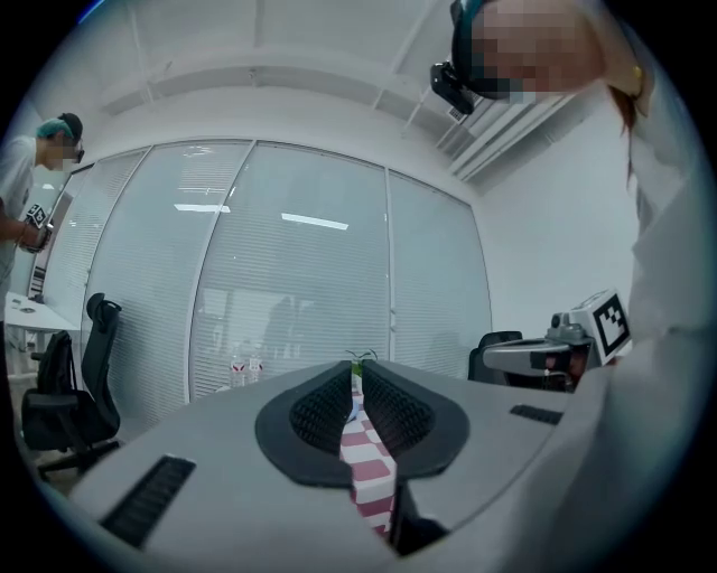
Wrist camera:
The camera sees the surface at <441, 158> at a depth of 1.711 m.
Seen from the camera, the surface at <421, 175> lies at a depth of 1.457 m.
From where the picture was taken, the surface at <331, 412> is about 0.074 m away.
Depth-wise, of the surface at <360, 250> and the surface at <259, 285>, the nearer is the surface at <259, 285>.
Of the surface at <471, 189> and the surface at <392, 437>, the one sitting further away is the surface at <471, 189>.
